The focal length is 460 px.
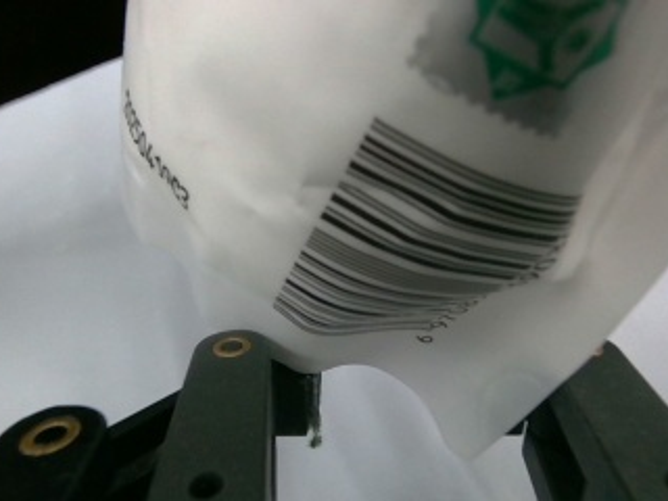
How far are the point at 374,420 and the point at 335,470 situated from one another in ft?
0.057

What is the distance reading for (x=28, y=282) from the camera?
194mm

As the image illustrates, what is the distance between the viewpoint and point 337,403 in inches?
5.31

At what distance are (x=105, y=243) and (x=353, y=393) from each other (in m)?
0.132

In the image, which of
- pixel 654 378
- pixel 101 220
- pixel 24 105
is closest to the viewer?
pixel 654 378

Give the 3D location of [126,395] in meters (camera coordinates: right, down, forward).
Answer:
(-0.068, 0.048, 0.150)

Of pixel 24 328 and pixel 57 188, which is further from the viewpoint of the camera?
pixel 57 188

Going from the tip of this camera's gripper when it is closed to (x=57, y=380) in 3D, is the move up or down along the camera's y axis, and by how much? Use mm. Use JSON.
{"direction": "down", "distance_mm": 39}

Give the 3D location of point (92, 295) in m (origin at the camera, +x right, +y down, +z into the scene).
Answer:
(-0.096, 0.018, 0.182)

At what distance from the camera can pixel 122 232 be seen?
202mm

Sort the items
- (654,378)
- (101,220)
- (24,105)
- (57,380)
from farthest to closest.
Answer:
(24,105)
(101,220)
(57,380)
(654,378)

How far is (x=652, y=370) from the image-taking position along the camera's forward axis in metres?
0.124

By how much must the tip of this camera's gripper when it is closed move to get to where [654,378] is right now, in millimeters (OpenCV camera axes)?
(77, 29, 10)

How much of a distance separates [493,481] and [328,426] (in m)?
0.046

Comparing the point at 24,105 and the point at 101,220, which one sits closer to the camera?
the point at 101,220

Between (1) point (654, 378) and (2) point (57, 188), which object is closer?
(1) point (654, 378)

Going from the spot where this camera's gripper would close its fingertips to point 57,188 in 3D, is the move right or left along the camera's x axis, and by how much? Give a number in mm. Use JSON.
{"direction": "left", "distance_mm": 152}

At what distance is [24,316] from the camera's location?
0.182m

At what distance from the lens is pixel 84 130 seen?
26.5 centimetres

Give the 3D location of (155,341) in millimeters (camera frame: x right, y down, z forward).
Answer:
(-63, 32, 162)

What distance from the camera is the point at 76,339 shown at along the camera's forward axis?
0.170 m

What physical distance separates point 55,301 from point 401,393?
5.63 inches

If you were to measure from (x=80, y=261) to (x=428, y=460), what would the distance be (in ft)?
0.531

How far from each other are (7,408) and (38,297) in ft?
0.155

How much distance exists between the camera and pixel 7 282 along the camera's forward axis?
0.196 meters

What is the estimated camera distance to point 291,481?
0.124 m

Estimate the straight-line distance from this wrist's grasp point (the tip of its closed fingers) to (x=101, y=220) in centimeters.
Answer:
15.5
